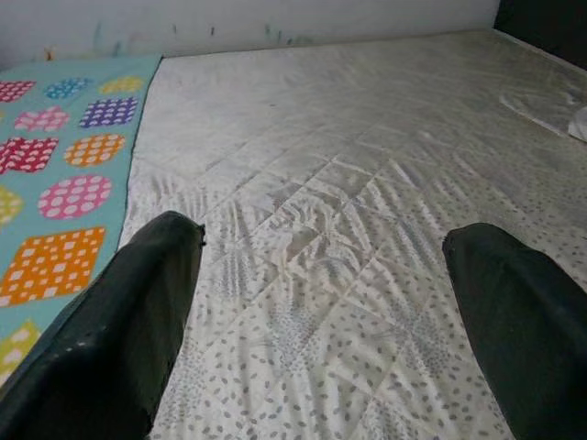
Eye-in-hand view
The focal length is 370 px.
Operator: Guess how far the surface at (367, 313) is from the lens. Reply in plain English.
Robot: It's 48.9 cm away.
Operator: The surface at (198, 377) and the surface at (65, 119): which of them is farther from the lens? Reply in plain English.
Robot: It's the surface at (65, 119).
Operator: Compute the depth of the surface at (412, 267) in camera coordinates. Reply in plain English.
Robot: Roughly 54.4 cm.
Operator: distance camera the surface at (527, 85)
Reply in plain English.
Robot: Estimated at 102.1 cm.
Operator: hey which is further back, the surface at (218, 141) or the surface at (517, 406)
Reply in plain English.
Robot: The surface at (218, 141) is the farther one.
